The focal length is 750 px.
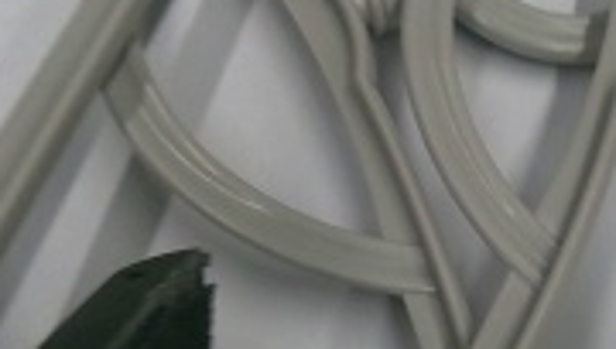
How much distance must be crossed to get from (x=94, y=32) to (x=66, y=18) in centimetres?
1.9

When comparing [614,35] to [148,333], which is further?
[614,35]

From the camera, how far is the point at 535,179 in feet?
0.490

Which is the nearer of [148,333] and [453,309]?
[148,333]

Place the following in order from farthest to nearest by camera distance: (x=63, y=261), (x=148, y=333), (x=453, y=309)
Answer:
(x=63, y=261), (x=453, y=309), (x=148, y=333)

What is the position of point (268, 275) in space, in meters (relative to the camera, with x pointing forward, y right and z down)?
(0.146, -0.007, 0.020)

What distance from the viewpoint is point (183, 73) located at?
0.171 meters

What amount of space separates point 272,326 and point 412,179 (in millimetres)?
39

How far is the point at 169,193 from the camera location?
0.149 meters

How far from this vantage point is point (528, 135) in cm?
15.4

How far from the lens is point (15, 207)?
155 millimetres

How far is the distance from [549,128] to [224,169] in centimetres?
6.8

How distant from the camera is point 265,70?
0.169 metres

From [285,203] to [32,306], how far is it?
2.06 inches

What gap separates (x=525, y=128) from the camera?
0.508 ft

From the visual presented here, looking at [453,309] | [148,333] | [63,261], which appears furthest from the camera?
[63,261]

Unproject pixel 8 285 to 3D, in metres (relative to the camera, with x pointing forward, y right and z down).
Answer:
(0.151, -0.058, 0.022)

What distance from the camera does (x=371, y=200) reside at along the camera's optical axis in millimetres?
151

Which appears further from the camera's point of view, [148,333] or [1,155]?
[1,155]

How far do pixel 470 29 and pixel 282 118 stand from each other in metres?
0.046

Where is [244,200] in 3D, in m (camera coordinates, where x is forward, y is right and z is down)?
(0.144, -0.012, 0.005)

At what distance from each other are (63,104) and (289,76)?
4.7cm

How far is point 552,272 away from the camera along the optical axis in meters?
0.129
